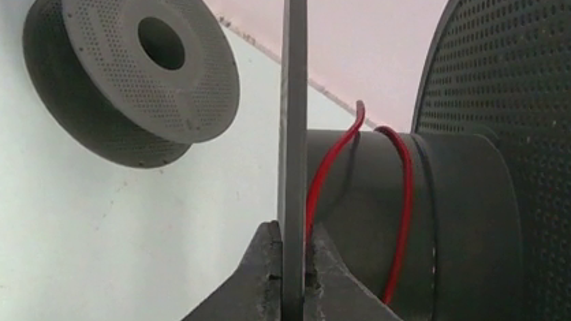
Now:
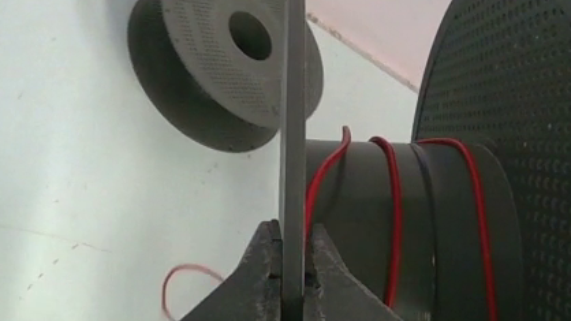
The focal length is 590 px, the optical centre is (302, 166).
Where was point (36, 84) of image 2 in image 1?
out of view
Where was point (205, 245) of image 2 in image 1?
[118, 273]
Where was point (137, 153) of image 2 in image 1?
[36, 173]
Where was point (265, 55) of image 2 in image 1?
[178, 65]
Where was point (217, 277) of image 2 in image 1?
[130, 306]
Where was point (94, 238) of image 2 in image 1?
out of view
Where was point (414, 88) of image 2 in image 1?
[329, 94]
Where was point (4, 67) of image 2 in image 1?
out of view
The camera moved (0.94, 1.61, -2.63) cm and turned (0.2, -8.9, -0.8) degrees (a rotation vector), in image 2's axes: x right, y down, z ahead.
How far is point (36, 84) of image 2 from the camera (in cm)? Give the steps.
In image 1: out of view, so can't triangulate
Depth by eye ≈ 47.3 cm
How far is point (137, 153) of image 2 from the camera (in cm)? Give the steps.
In image 1: (36, 173)
Lens distortion: small
Corrected for the turn = (36, 173) rotated by (-0.2, 8.9, 0.8) degrees = (140, 172)
Disparity in y = 172 - 153 = 19 px
Pixels from centre = 172 - 166 = 6 px
Depth = (focal length × move down - pixels from centre × move ahead) / disparity = (590 × 1.61 - 6 × (-2.63)) / 19 = (949.9 - (-15.78)) / 19 = 965.68 / 19 = 50.8 cm
